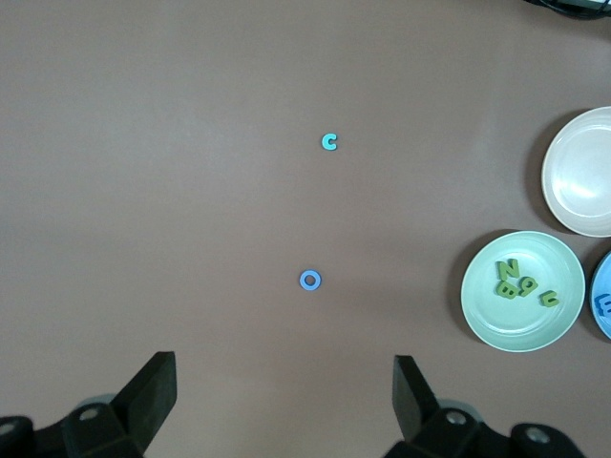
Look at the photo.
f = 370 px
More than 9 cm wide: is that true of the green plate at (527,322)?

Yes

